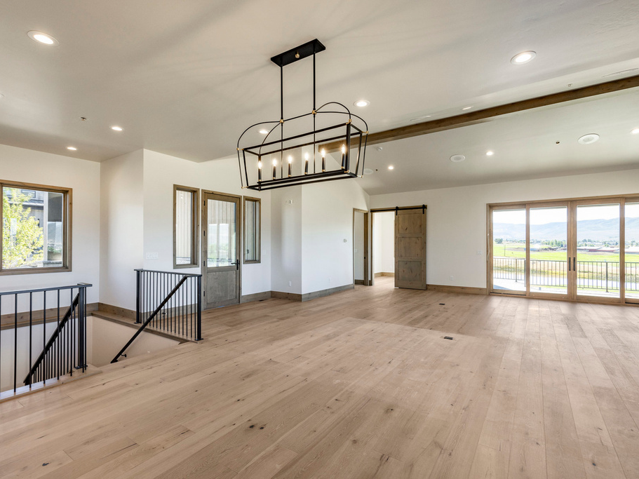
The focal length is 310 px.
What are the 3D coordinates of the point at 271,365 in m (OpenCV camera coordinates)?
(-0.53, 1.40, 3.50)

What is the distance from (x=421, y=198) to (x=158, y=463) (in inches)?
340

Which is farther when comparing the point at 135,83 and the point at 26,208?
the point at 26,208

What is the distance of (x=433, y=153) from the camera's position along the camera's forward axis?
6837 millimetres

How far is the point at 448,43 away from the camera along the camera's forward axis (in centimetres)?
260

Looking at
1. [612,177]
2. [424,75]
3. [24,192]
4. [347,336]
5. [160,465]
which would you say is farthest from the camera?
[612,177]

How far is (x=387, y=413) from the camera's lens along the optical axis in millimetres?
2504

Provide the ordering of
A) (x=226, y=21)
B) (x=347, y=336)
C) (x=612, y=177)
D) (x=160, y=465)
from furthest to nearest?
(x=612, y=177), (x=347, y=336), (x=226, y=21), (x=160, y=465)

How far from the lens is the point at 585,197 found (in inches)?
279

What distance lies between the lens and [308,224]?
756 centimetres

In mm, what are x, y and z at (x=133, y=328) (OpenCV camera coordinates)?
(-3165, 1523, 5421)

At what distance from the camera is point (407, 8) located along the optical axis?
7.24ft

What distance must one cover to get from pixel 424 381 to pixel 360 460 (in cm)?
136

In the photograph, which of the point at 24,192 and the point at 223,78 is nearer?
the point at 223,78

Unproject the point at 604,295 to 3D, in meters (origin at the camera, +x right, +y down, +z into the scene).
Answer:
(6.56, 1.29, 7.03)

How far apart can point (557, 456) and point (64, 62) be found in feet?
16.4

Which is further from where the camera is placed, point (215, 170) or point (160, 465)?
point (215, 170)

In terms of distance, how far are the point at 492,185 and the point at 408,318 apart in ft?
15.6

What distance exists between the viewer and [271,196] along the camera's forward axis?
803 cm

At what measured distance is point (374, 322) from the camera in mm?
5430

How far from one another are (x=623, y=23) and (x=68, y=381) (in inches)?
226

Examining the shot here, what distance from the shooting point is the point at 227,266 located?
22.7ft

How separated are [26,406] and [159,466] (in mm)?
1675
